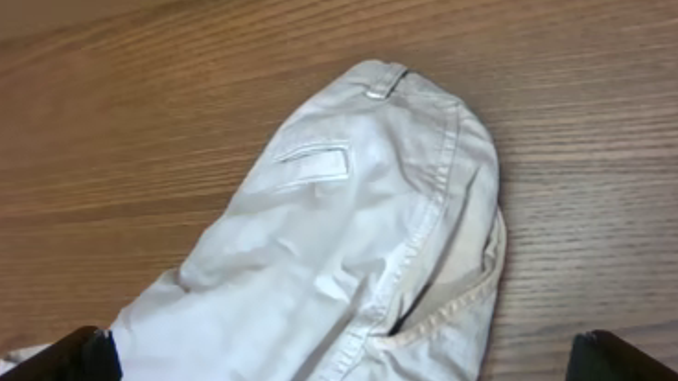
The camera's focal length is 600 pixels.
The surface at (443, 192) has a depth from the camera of 314mm.
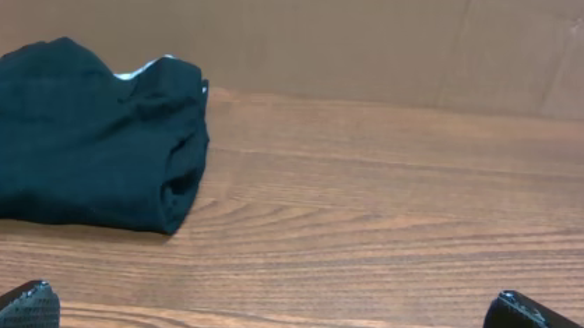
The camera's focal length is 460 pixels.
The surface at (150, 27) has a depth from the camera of 569mm.
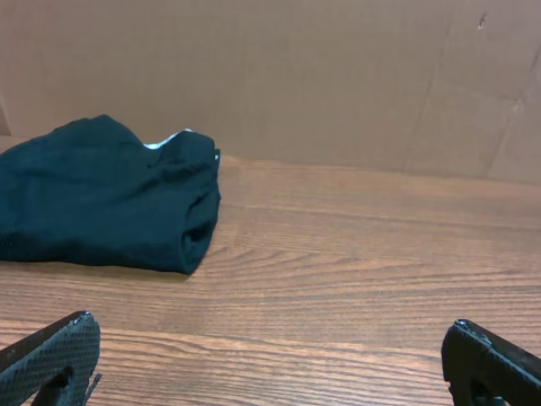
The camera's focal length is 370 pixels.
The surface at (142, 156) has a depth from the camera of 486mm.
